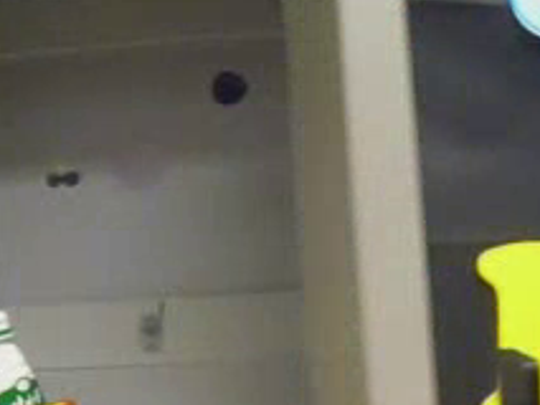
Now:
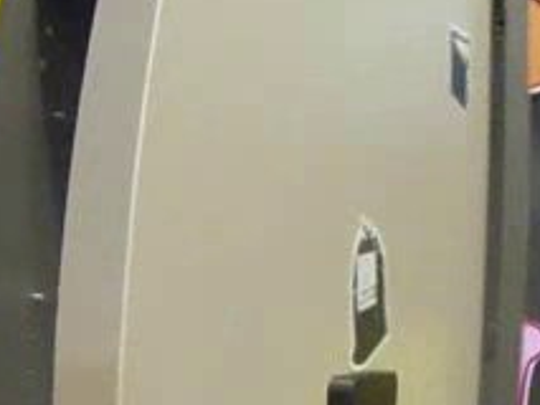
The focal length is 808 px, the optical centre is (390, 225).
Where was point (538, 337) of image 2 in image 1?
hidden
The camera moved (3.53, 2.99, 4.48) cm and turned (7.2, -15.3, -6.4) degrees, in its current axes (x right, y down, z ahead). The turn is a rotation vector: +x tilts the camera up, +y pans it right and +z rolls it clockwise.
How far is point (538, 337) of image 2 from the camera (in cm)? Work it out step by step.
Same point in image 1: hidden, so can't triangulate
Depth by eye ≈ 89.7 cm
